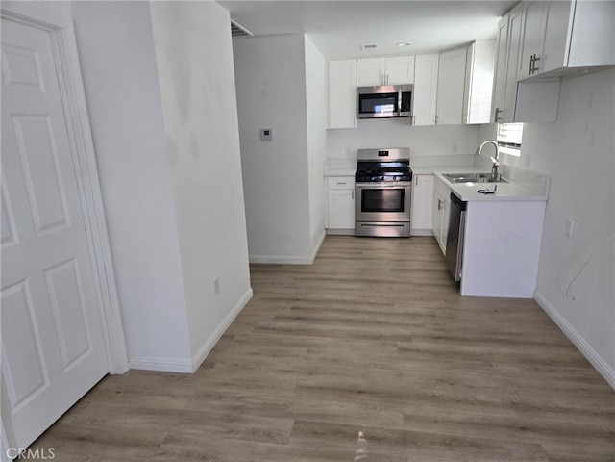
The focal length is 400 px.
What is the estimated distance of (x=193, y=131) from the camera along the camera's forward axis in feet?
8.23

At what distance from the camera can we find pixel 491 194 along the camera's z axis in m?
3.42

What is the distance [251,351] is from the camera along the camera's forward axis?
2787 mm

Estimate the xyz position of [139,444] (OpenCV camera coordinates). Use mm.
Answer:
(-838, 1064, 1979)

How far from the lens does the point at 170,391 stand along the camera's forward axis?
238 cm

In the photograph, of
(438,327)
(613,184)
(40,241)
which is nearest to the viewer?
(40,241)

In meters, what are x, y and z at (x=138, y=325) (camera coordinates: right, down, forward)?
(-1.08, 0.61, 2.54)

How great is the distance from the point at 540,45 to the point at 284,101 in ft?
7.64

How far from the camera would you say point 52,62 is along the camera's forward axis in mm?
2033

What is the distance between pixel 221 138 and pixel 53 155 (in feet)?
3.84

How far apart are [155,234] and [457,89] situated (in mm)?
4335

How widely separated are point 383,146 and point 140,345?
448 cm

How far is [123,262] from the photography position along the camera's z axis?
2.45 metres

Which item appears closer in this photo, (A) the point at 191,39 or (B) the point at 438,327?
(A) the point at 191,39

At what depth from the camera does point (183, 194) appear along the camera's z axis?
2385 mm

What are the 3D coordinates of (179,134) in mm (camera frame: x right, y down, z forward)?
(-753, -567, 2324)

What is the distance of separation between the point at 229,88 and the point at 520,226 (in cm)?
267

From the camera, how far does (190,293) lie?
99.0 inches

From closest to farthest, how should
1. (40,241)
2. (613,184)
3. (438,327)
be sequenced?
1. (40,241)
2. (613,184)
3. (438,327)

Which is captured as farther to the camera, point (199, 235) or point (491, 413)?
point (199, 235)

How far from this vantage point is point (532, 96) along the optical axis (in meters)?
3.14

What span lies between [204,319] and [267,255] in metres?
1.93
